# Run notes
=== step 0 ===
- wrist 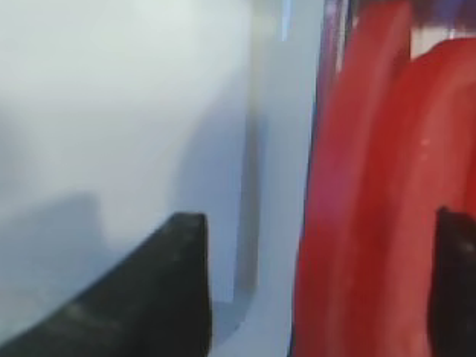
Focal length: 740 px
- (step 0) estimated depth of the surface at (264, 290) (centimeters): 20
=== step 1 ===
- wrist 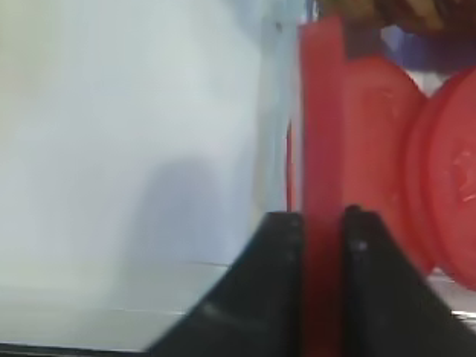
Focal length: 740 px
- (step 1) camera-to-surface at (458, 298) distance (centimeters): 28
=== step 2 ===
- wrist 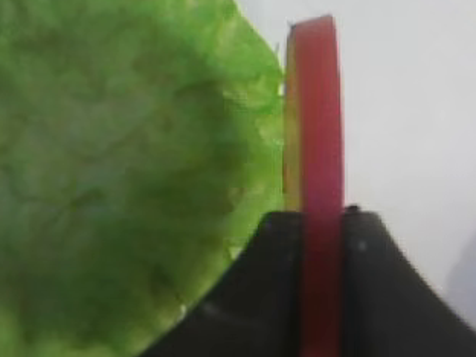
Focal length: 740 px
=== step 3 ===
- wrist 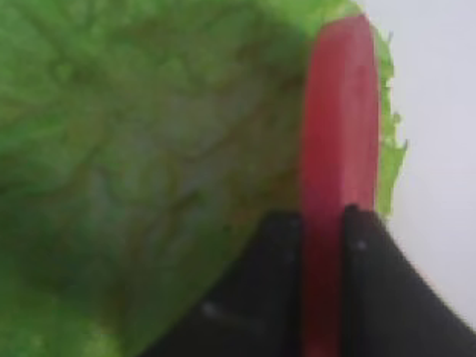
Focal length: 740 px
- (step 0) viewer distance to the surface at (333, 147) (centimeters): 13
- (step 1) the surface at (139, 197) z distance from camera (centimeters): 28
